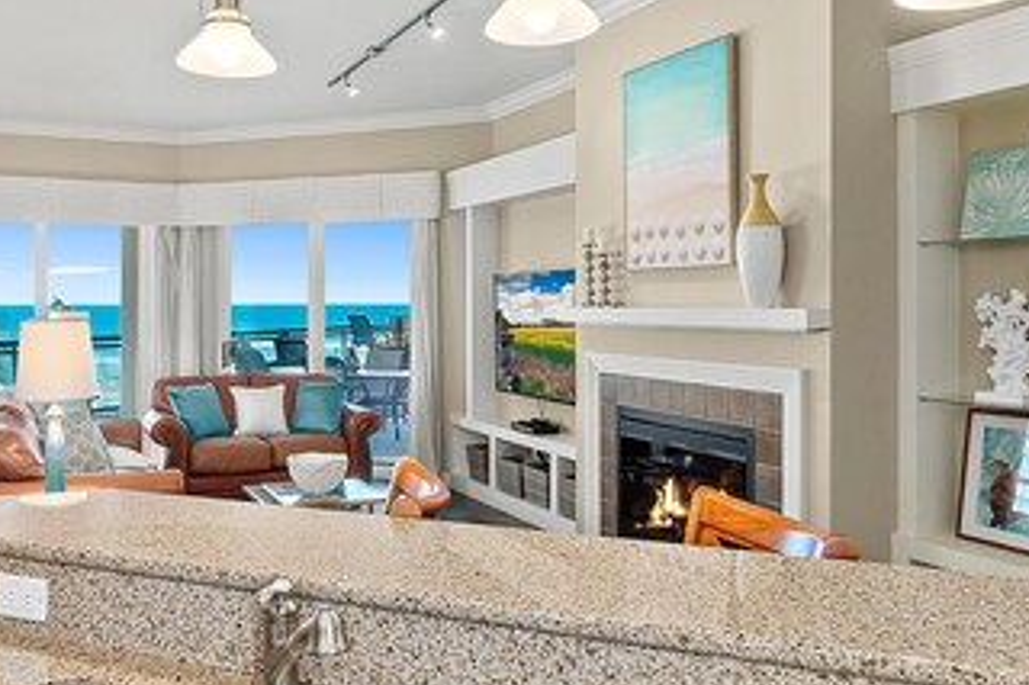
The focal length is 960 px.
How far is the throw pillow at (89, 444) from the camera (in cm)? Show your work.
Edges: (79, 404), (93, 475)
Actual size ~ 37.5 cm
Size in the image = sqrt((93 - 79)**2 + (475 - 404)**2) = 72 px
Depth = focal length * actual size / size in the image = 960 * 37.5 / 72 = 500.0 cm
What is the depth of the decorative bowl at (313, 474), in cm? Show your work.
Edges: (286, 465), (347, 465)
Actual size ~ 33.3 cm
Size in the image = 347 - 286 = 61 px
Depth = focal length * actual size / size in the image = 960 * 33.3 / 61 = 524.1 cm
